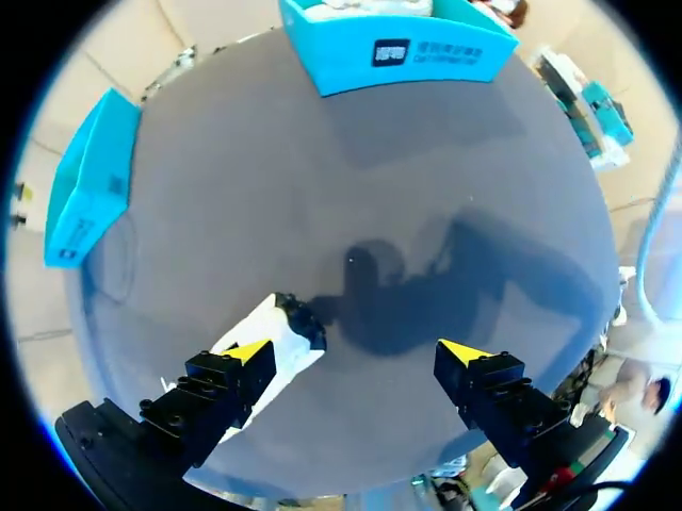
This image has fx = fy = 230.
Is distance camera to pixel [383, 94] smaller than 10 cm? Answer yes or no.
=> No
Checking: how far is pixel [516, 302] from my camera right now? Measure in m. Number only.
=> 0.272
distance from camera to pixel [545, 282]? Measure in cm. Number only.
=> 27.7
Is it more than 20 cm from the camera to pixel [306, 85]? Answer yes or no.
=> Yes
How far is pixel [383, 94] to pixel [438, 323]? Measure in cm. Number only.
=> 34.6
